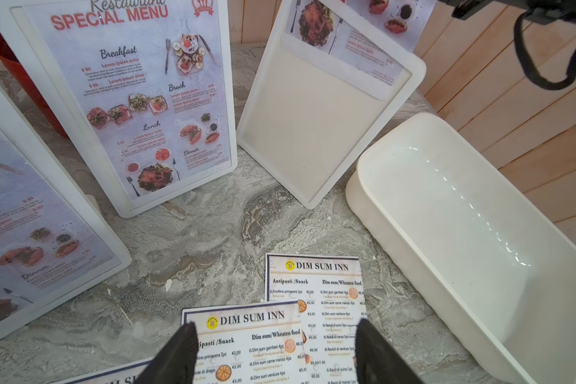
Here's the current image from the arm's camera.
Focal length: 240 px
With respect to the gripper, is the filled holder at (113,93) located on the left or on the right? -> left
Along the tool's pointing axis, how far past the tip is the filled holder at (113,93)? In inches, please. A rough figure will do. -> 7
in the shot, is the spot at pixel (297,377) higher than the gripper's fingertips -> no
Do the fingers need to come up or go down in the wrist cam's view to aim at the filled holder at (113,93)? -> up
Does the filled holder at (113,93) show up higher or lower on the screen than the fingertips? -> higher
